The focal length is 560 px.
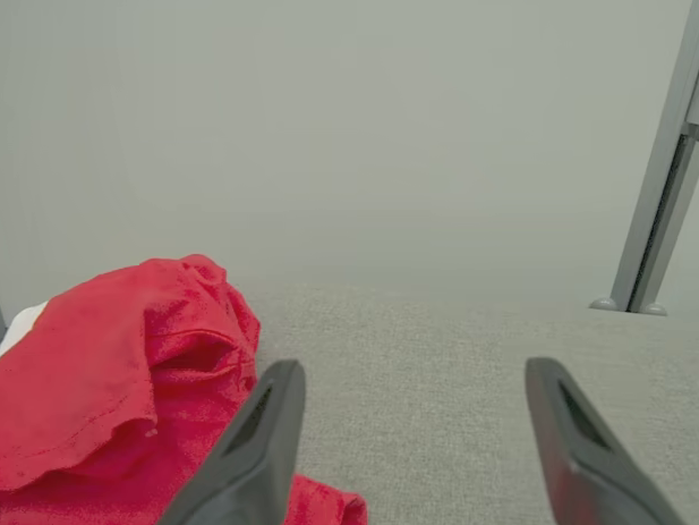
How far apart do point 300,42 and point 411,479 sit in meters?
0.604

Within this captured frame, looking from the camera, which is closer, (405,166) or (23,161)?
(405,166)

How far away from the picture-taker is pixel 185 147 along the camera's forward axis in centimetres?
80.7

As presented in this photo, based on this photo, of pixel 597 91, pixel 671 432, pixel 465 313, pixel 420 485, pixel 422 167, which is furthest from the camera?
pixel 422 167

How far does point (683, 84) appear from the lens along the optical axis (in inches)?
25.74

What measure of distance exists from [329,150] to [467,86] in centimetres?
19.6

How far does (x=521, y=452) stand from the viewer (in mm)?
266

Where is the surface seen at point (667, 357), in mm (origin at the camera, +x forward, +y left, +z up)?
(362, -224, -66)

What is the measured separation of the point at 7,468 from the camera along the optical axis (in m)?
0.229

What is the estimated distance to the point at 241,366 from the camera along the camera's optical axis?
0.866 ft

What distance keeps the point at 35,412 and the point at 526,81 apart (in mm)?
631

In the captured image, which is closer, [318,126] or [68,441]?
[68,441]

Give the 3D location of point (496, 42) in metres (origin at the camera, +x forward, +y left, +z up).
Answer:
(0.680, -0.176, 0.261)

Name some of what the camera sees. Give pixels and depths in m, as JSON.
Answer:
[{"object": "garment", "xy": [77, 471], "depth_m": 0.229}]

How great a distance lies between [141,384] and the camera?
0.721ft

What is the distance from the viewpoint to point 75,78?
798mm

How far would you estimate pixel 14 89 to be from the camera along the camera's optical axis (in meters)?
0.821

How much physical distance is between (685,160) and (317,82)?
0.481 m
